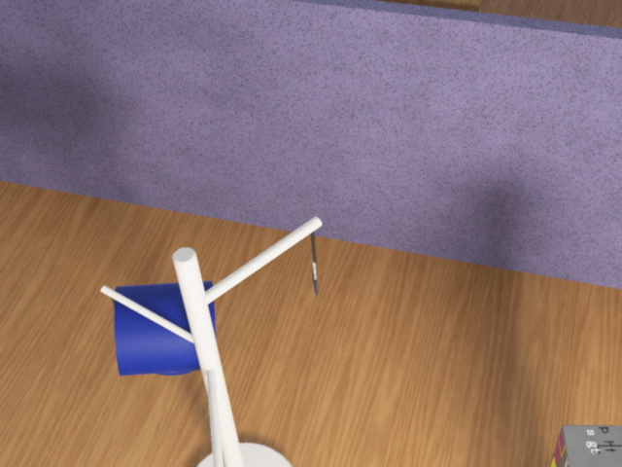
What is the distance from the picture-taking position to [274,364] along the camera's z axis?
1.251 m

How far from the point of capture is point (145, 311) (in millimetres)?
873

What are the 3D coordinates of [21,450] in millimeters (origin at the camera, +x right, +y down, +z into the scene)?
(-377, 283, 1183)

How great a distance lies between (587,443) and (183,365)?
1.273 feet

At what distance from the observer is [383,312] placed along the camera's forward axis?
1.300m

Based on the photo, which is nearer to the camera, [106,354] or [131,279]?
[106,354]

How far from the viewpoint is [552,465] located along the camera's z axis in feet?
2.844

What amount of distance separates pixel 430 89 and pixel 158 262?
0.509 meters

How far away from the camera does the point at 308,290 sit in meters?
1.335

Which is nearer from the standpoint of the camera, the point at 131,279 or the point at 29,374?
the point at 29,374

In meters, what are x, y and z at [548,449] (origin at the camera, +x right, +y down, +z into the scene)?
(0.299, 0.272, 1.143)

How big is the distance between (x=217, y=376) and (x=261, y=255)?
140 millimetres

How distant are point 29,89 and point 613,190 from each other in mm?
838

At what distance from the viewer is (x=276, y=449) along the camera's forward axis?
1164mm

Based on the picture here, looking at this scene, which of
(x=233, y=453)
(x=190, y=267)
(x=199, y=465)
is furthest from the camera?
(x=199, y=465)

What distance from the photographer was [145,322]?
0.879 meters

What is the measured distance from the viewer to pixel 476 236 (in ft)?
4.293

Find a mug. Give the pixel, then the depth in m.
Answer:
(151, 338), 0.879 m
